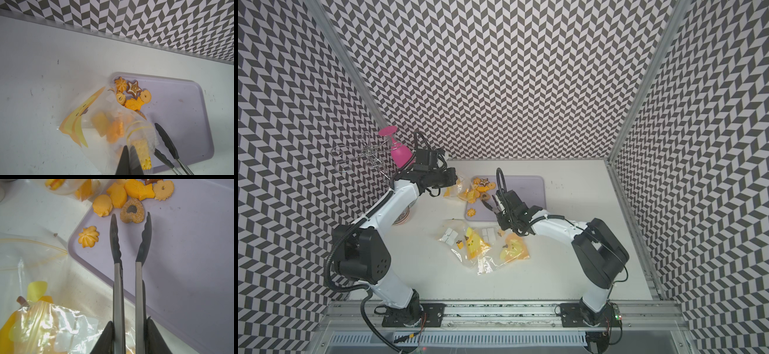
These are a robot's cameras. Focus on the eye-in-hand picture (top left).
Report the depth value at the lilac tray at (181, 113). Give it in inches.
Answer:
13.7 inches
What is the distance between the camera and the spot at (162, 168) in inches?
Answer:
10.8 inches
Which object, the spot at (186, 19) or the spot at (55, 160), has more distance to the camera?
Answer:
The spot at (186, 19)
Tell me the distance from the viewpoint to the spot at (57, 166). Give it in inches.
Answer:
8.8 inches
